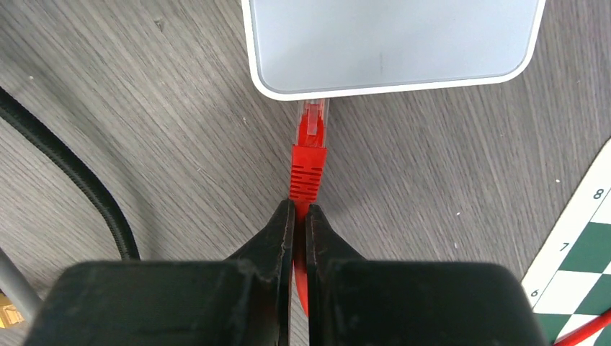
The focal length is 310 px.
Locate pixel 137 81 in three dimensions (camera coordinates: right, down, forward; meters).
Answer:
(-0.065, -0.036, 0.119)

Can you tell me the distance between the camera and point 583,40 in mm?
139

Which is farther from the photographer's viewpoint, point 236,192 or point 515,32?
point 236,192

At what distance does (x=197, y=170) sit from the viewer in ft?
0.450

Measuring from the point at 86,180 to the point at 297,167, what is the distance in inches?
3.09

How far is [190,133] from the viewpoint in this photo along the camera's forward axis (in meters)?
0.130

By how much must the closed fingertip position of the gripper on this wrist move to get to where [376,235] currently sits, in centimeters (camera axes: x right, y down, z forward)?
(4.0, 1.6, 1.8)

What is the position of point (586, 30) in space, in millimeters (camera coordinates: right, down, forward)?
(124, -64, 137)

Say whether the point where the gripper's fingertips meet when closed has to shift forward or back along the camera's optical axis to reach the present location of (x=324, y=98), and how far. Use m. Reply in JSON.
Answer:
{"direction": "back", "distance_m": 0.033}

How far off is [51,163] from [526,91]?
21.2 cm

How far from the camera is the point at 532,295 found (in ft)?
0.677

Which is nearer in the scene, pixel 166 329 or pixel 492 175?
pixel 166 329

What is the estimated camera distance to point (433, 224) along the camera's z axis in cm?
17.0

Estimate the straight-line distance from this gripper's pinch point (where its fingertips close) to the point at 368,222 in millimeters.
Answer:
38

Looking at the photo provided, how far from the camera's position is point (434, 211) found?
0.545ft

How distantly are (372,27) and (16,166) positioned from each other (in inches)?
5.83

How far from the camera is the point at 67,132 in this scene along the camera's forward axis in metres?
0.123

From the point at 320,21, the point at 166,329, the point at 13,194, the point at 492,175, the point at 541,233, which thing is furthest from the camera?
the point at 541,233

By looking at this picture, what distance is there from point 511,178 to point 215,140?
15.3cm

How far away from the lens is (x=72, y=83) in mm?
116

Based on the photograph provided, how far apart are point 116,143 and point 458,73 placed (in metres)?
0.135

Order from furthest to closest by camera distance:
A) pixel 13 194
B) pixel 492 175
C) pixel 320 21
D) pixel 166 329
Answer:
pixel 492 175, pixel 13 194, pixel 320 21, pixel 166 329

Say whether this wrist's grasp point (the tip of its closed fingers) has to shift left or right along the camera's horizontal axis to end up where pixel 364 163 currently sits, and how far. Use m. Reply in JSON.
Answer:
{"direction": "right", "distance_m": 0.030}

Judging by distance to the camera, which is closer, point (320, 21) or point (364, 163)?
point (320, 21)

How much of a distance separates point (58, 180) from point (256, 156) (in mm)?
83

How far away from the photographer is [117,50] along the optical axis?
114 mm

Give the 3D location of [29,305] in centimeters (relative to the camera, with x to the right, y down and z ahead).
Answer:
(-11.6, 5.5, 12.9)
